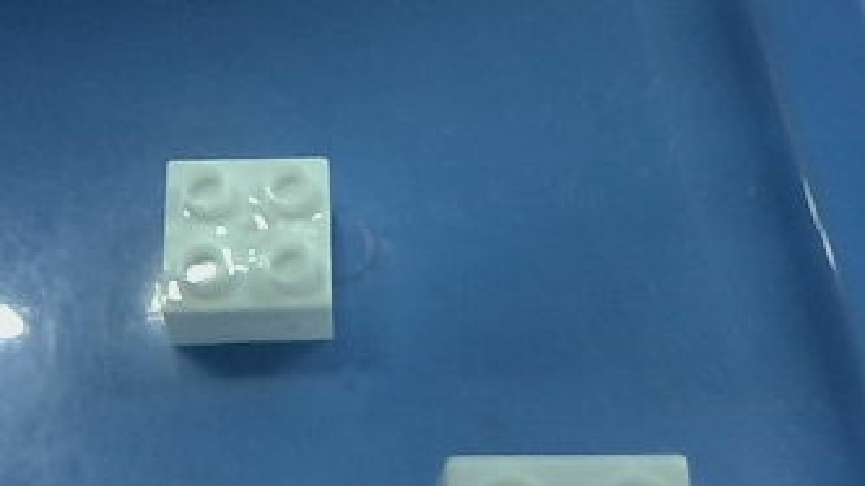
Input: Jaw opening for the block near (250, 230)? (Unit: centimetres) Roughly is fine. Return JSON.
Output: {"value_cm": 3}
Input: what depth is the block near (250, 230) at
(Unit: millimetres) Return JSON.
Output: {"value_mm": 233}
